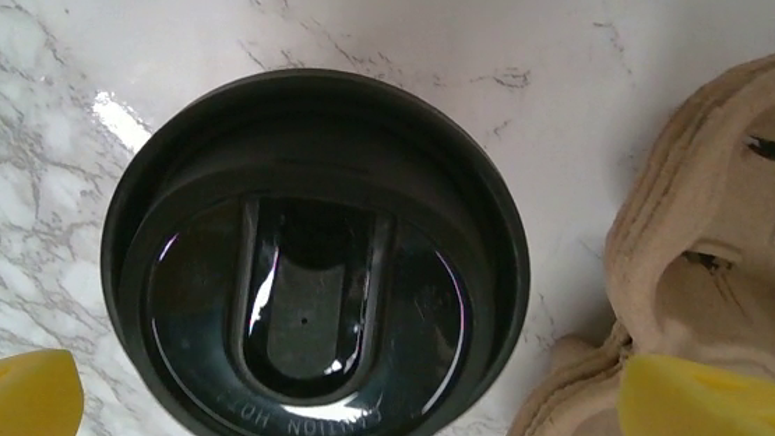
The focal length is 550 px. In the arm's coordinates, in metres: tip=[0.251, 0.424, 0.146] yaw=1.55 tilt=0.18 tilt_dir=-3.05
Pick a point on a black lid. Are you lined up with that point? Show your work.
Black lid: pixel (316, 267)
Where the gripper would land: (350, 351)
Error right in the image ≈ -0.006 m
Error up in the image ≈ 0.017 m
Image right, in the arm's axes = (cos(yaw), sin(yaw)) = (cos(1.55), sin(1.55)) = (0.021, 1.000)
Image up, in the arm's axes = (-sin(yaw), cos(yaw)) = (-1.000, 0.021)
Move = error right · image right + error up · image up = -0.006 · (0.021, 1.000) + 0.017 · (-1.000, 0.021) = (-0.017, -0.006) m
Goal = tip + move = (0.251, 0.424) + (-0.017, -0.006) = (0.234, 0.418) m
Length of the move = √((-0.017)² + (-0.006)²) = 0.018 m
Lined up (within 0.02 m)? 0.018 < 0.02, so yes
